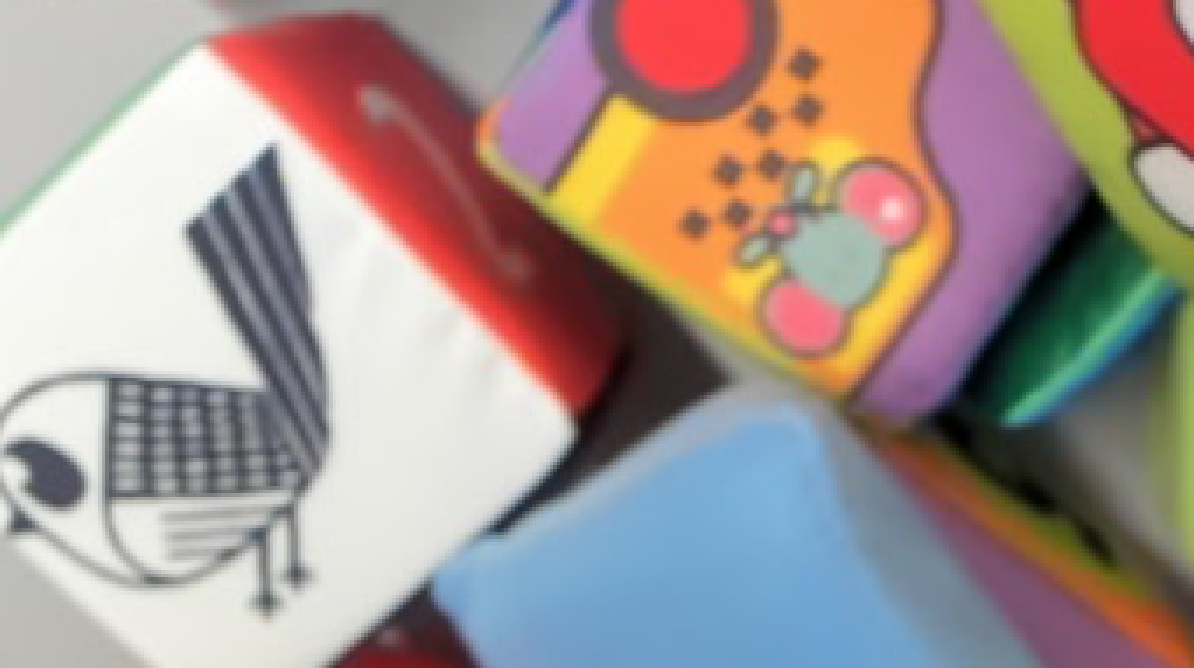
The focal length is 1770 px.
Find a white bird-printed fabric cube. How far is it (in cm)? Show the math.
Pixel: (271, 351)
Endpoints: (75, 158), (446, 554)
Span in the image = √((446 - 75)² + (554 - 158)²) = 543 px
True span ≈ 7.8 cm
Distance = focal length · true span / span in the image = 1770 · 7.8 / 543 = 25.4 cm
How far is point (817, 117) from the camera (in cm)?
25.0
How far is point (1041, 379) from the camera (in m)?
0.270
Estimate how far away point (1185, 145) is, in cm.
21.6
